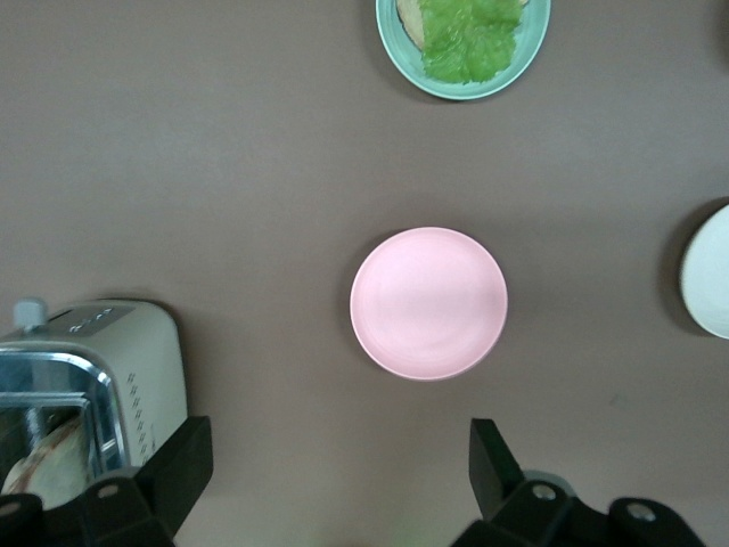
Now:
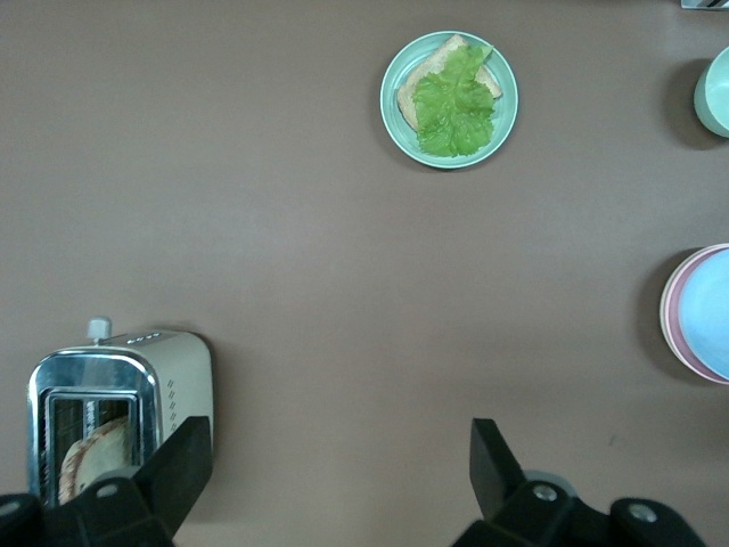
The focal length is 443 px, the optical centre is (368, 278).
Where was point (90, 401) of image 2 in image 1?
[30, 408]
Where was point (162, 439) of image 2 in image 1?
[128, 445]
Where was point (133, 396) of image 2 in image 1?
[85, 399]
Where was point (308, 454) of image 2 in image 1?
[295, 427]
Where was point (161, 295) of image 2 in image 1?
[109, 258]
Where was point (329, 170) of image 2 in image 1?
[311, 99]
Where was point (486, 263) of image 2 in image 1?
[498, 216]
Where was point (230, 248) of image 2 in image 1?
[191, 199]
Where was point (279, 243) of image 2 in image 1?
[252, 192]
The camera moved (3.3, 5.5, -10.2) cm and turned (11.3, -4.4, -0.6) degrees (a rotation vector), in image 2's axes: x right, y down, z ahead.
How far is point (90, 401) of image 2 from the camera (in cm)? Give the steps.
Same point in image 1: (30, 408)
Lens distortion: small
Without the rotation = (30, 408) rotated by (-11.3, 4.4, 0.6) degrees = (56, 496)
Parallax in y = 496 − 401 = 95 px
Pixels from centre = 496 − 278 = 218 px
Depth = (focal length × move down − pixels from centre × move ahead) / parallax = (443 × 5.5 − 218 × (-10.2)) / 95 = (2436.5 − (-2223.6)) / 95 = 4660.1 / 95 = 49.1 cm
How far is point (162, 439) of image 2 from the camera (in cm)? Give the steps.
Same point in image 1: (128, 445)
Lens distortion: small
Without the rotation = (128, 445) rotated by (-11.3, 4.4, 0.6) degrees = (147, 542)
Parallax in y = 542 − 439 = 103 px
Pixels from centre = 542 − 278 = 264 px
Depth = (focal length × move down − pixels from centre × move ahead) / parallax = (443 × 5.5 − 264 × (-10.2)) / 103 = (2436.5 − (-2692.8)) / 103 = 5129.3 / 103 = 49.8 cm
